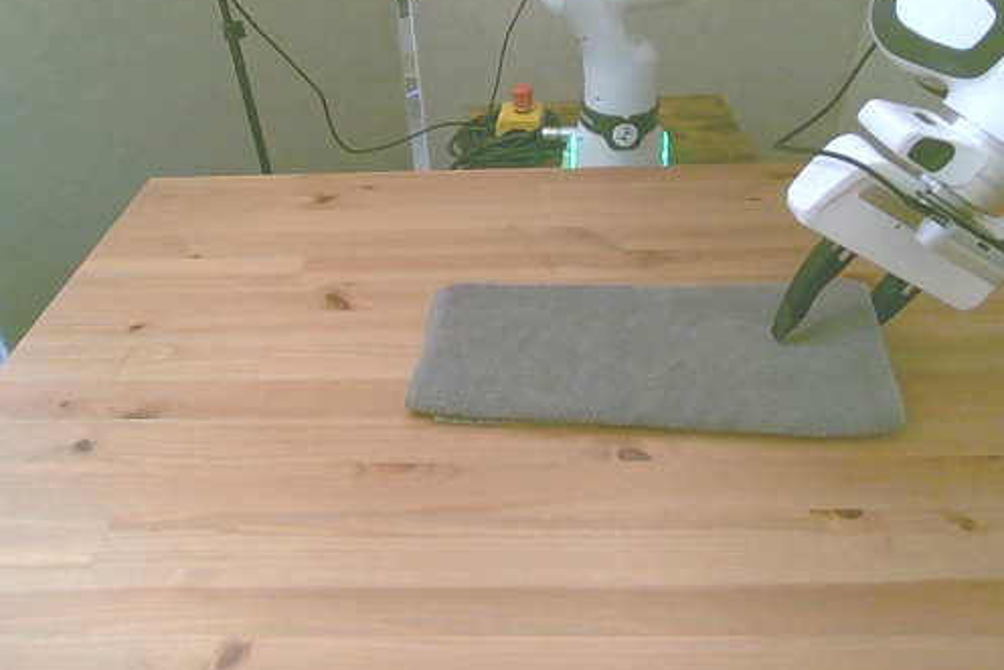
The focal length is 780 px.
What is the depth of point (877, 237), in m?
0.605
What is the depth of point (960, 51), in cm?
55.4
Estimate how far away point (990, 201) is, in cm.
56.5
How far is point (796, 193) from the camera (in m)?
0.601
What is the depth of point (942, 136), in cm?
55.4
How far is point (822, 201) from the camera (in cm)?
58.2
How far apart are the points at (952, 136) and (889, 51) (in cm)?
8.6
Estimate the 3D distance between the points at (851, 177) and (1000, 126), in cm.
10.3
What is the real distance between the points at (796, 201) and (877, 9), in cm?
16.0
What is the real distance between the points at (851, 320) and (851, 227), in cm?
11.4
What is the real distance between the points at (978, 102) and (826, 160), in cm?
10.8
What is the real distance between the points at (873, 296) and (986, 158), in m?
0.155
